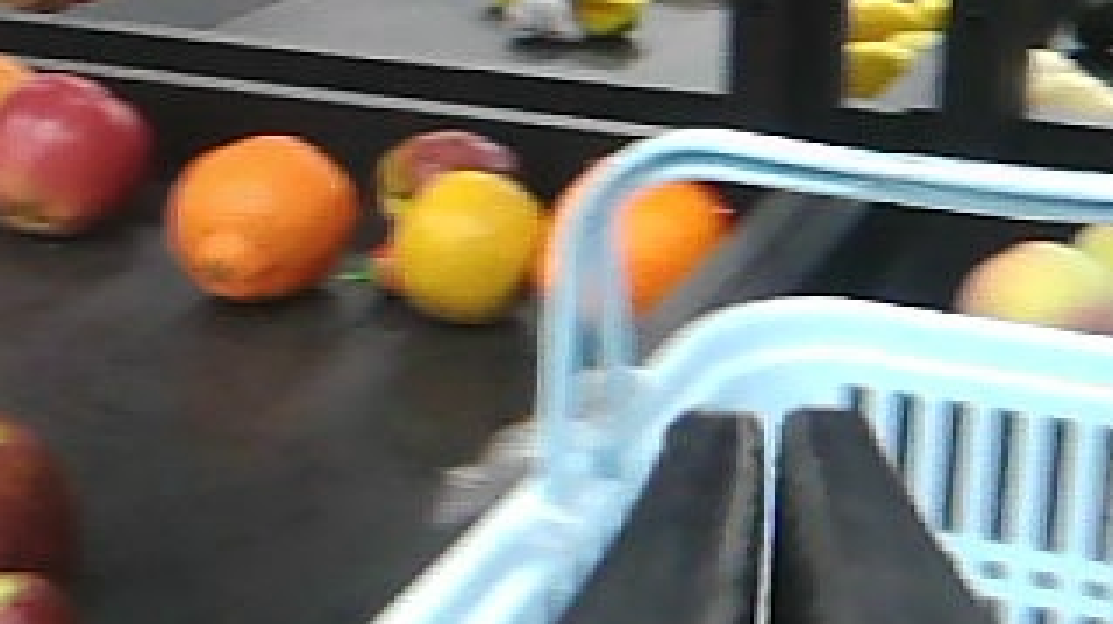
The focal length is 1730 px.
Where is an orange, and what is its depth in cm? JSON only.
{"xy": [266, 210], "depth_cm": 91.6}
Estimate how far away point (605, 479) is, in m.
0.461
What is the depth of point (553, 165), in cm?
105.6
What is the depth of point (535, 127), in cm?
105.8
